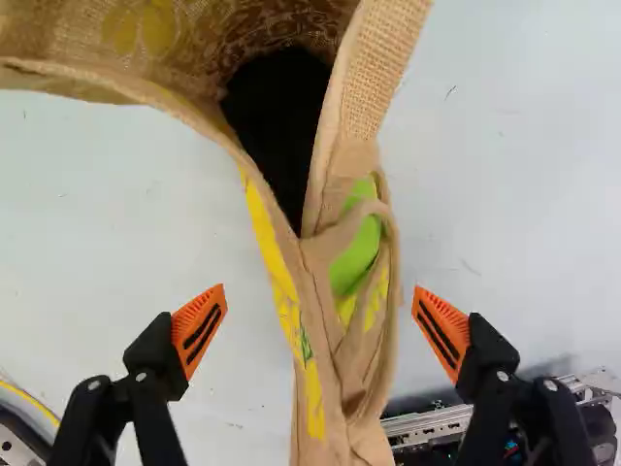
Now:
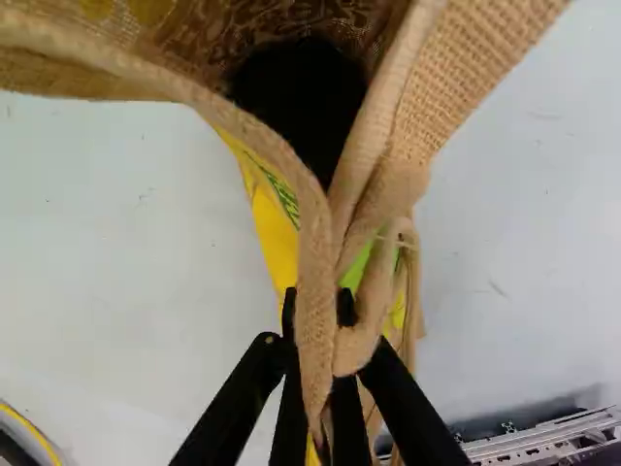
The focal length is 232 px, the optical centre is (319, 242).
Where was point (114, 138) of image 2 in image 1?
[125, 137]
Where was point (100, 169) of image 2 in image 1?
[112, 165]
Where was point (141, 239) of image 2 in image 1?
[150, 228]
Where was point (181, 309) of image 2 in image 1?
[188, 291]
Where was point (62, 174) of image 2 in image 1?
[77, 170]
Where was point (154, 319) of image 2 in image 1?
[163, 302]
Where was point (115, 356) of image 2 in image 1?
[128, 337]
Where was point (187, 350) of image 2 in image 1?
hidden
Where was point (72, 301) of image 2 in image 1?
[87, 287]
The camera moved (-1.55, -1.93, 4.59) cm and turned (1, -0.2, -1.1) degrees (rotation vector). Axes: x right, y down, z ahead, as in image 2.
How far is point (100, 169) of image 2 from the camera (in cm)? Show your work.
In image 1: (112, 165)
Lens distortion: small
Without the rotation = (112, 165) rotated by (-1, 0.2, 1.1) degrees = (116, 166)
Shift in x = 116 - 100 = 16 px
Pixels from centre = 116 - 319 = -203 px
Depth = (focal length × move right - pixels from centre × move ahead) / shift = (232 × (-1.55) - (-203) × 4.59) / 16 = (-359.6 - (-931.77)) / 16 = 572.17 / 16 = 35.8 cm
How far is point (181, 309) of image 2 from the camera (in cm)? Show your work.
In image 1: (188, 291)
Lens distortion: small
Without the rotation = (188, 291) rotated by (-1, 0.2, 1.1) degrees = (188, 293)
Shift in y = 293 - 309 = -16 px
Pixels from centre = 293 - 242 = 51 px
Depth = (focal length × move down - pixels from centre × move ahead) / shift = (232 × (-1.93) - 51 × 4.59) / (-16) = (-447.76 - 234.09) / (-16) = -681.85 / (-16) = 42.6 cm
